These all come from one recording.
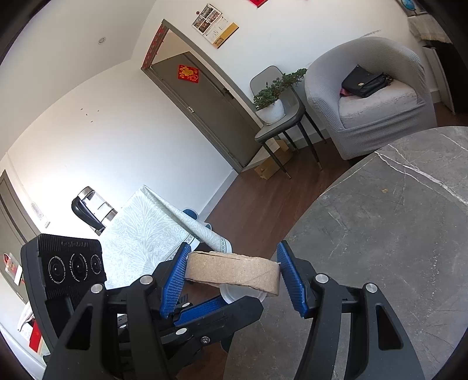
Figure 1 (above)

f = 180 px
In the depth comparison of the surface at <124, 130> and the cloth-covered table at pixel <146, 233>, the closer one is the cloth-covered table at pixel <146, 233>.
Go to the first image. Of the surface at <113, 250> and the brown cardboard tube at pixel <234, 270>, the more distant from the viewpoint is the surface at <113, 250>.
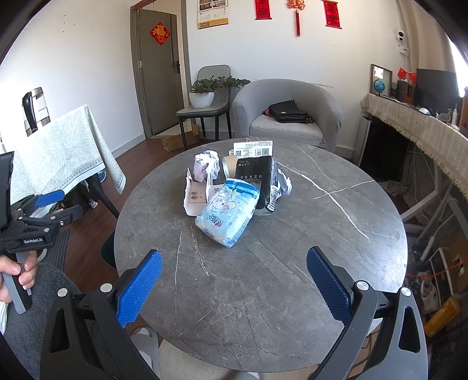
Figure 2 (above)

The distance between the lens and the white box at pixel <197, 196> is 26.5 centimeters.
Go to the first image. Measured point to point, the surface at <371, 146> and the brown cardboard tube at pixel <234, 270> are 100.4 centimeters apart.
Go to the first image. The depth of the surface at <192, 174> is 207.9 centimeters.
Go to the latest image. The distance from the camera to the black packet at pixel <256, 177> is 22.1 centimeters.
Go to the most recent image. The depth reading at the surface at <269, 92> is 128.5 centimeters.
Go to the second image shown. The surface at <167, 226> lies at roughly 22.9 centimeters from the camera.
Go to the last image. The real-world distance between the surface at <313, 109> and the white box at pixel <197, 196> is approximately 125.9 centimeters.
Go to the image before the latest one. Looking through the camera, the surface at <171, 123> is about 198.2 centimeters away.
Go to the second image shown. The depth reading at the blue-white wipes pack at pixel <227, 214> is 19.6 centimeters.
